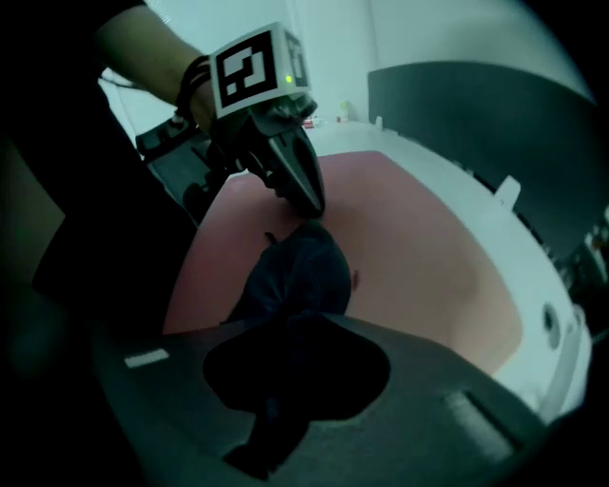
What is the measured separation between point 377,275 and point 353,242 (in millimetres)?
47

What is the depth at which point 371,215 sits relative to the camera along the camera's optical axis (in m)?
0.181

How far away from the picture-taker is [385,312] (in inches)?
4.19

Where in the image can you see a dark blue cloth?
(294,271)

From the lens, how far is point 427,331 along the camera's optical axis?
8.4 centimetres

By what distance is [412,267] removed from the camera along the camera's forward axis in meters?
0.124

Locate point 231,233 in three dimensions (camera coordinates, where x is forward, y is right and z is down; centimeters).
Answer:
(20.2, -11.1, -1.3)

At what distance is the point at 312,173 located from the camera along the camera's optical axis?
16.4cm

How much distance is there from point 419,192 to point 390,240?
0.129m

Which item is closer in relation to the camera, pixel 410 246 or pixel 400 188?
pixel 410 246

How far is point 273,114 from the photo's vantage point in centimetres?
11.5

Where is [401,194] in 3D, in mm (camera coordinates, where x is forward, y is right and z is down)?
(198, 153, -76)

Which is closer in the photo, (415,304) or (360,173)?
(415,304)

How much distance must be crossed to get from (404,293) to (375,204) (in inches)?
5.22

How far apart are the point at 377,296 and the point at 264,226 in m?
0.164

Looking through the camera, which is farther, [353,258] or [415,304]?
[353,258]

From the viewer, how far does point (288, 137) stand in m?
0.133

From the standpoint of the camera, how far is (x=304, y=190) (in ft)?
0.494
